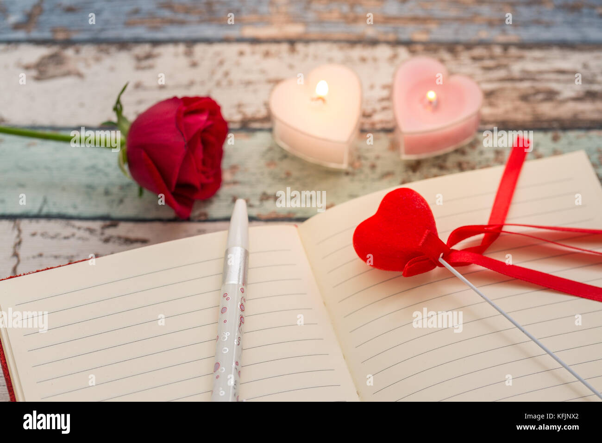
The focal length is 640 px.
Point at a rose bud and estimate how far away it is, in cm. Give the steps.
Location: (178, 150)
Edge pixels: (178, 216), (183, 97)
Size in the image = sqrt((183 - 178)^2 + (216 - 97)^2) = 119 px
Actual size ≈ 5.1 cm
Depth = focal length * actual size / size in the image = 640 * 5.1 / 119 = 27.4 cm
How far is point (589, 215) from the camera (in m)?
0.272
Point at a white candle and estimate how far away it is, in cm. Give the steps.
Location: (318, 115)
Edge pixels: (308, 161), (330, 64)
Size in the image = sqrt((330 - 308)^2 + (161 - 64)^2) = 99 px
Actual size ≈ 4.7 cm
Depth = focal length * actual size / size in the image = 640 * 4.7 / 99 = 30.4 cm
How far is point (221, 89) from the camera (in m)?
0.327
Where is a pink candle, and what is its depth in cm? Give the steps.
Location: (433, 108)
Edge pixels: (425, 58), (441, 153)
Size in the image = sqrt((441 - 425)^2 + (153 - 58)^2) = 96 px
Actual size ≈ 4.6 cm
Depth = focal length * actual size / size in the image = 640 * 4.6 / 96 = 30.7 cm
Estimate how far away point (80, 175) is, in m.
0.307
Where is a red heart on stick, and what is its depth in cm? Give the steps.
Location: (398, 232)
Edge pixels: (358, 255), (431, 212)
Size in the image = sqrt((431 - 358)^2 + (255 - 212)^2) = 85 px
Actual size ≈ 3.4 cm
Depth = focal length * actual size / size in the image = 640 * 3.4 / 85 = 25.6 cm
